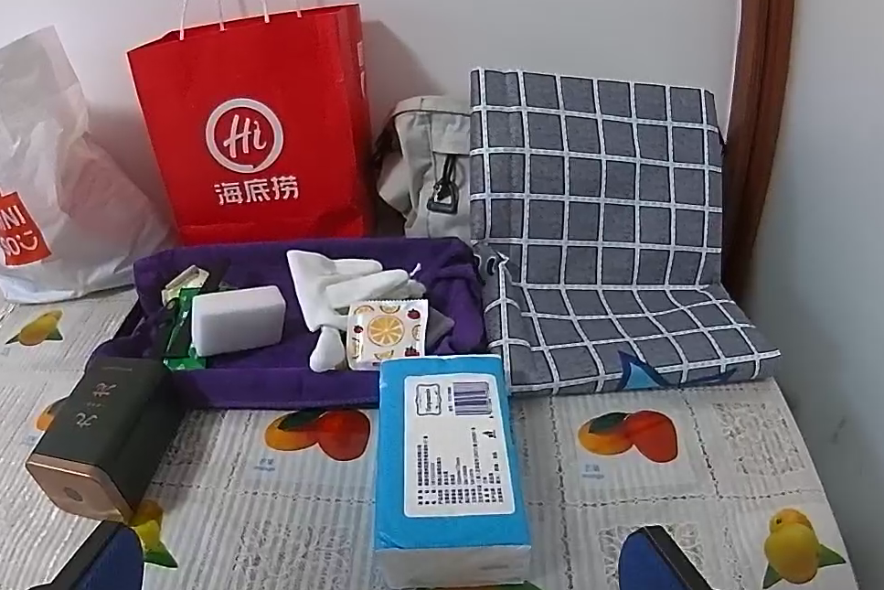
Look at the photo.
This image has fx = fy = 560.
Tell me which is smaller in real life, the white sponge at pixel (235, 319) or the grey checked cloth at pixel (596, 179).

the white sponge

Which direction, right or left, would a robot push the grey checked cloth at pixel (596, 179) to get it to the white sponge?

left

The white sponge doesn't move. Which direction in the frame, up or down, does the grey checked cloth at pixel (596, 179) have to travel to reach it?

down

